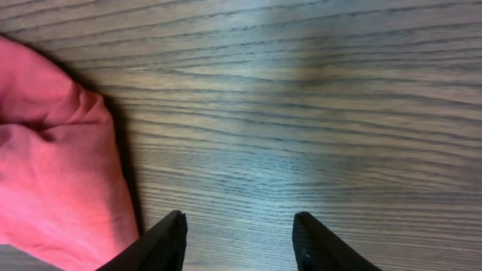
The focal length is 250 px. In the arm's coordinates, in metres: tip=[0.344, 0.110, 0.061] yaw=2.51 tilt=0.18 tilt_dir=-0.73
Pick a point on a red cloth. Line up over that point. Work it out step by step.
Red cloth: pixel (68, 221)
Spot straight below the gripper: (258, 147)
Error right in the picture ≈ -0.124 m
Error up in the picture ≈ -0.051 m
Picture right, in the arm's axes = (cos(yaw), sin(yaw)) = (cos(2.51), sin(2.51)) = (-0.807, 0.590)
Picture up, in the arm's axes = (-sin(yaw), cos(yaw)) = (-0.590, -0.807)
Move = error right × picture right + error up × picture up = -0.124 × (-0.807, 0.590) + (-0.051) × (-0.590, -0.807) = (0.130, -0.032) m
Goal = tip + move = (0.344, 0.110) + (0.130, -0.032) = (0.474, 0.078) m
Length of the move = √(0.130² + (-0.032)²) = 0.134 m
Lined up to begin with (within 0.02 m)? 0.134 ≥ 0.02, so no
